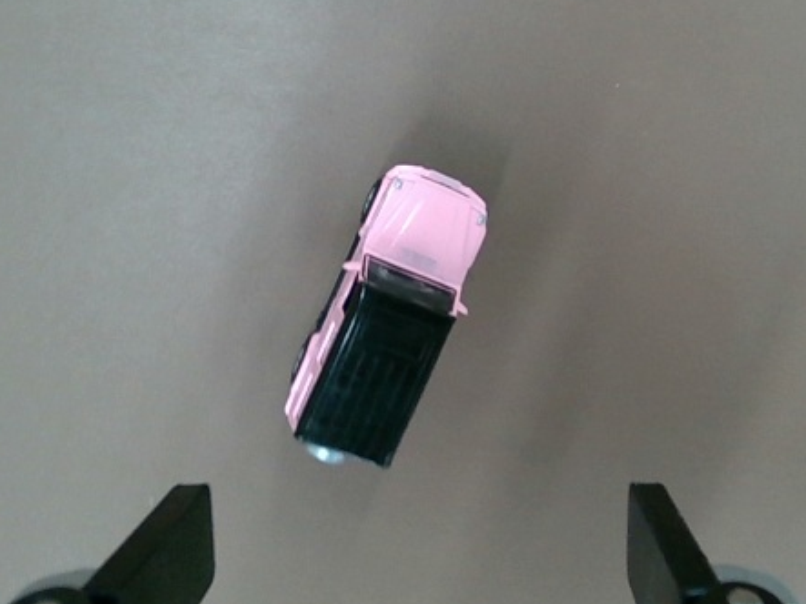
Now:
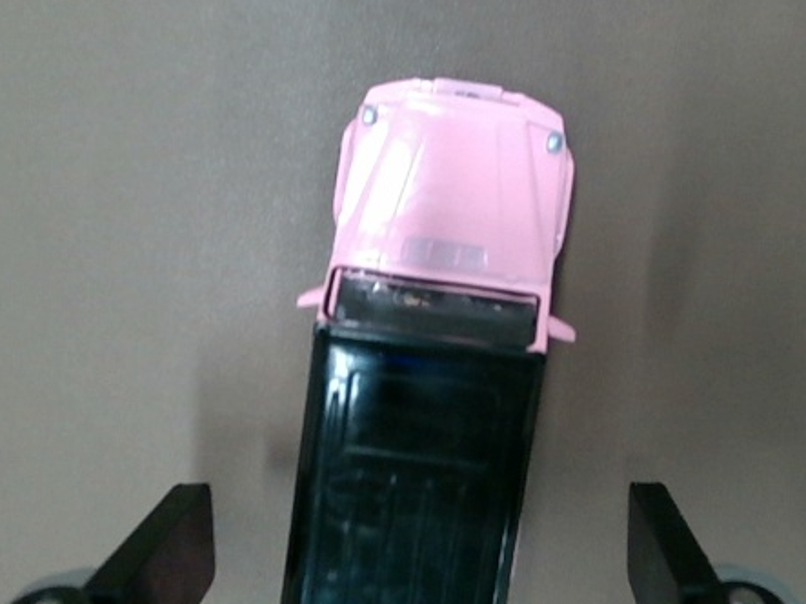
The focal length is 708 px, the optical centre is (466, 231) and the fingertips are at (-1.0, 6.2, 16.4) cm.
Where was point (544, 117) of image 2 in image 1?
[478, 205]
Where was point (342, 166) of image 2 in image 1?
[374, 197]
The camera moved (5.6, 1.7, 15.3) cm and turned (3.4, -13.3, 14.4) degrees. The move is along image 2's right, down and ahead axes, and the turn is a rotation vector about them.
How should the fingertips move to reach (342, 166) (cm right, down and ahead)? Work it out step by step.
In image 1: (374, 197)
Lens distortion: small
With the camera's turn undone = (374, 197) rotated by (-3.4, 13.3, -14.4) degrees = (537, 242)
Disparity in x = 537 - 342 = 195 px
Pixels from centre = 537 - 466 = 71 px
Depth = (focal length · move right - pixels from centre · move ahead) / disparity = (708 · 5.6 - 71 · 15.3) / 195 = (3964.8 - 1086.3) / 195 = 2878.5 / 195 = 14.8 cm
Right of the camera = (x - centre x) · depth / focal length = (342 - 466) · 14.8 / 708 = -2.6 cm
Down from the camera = (y - centre y) · depth / focal length = (166 - 231) · 14.8 / 708 = -1.4 cm
Offset = (right, down, depth) - fingertips = (-2.6, -1.4, 14.8) - (-1.0, 6.2, 16.4) = (-1.6, -7.6, -1.6) cm
Between the fingers? no
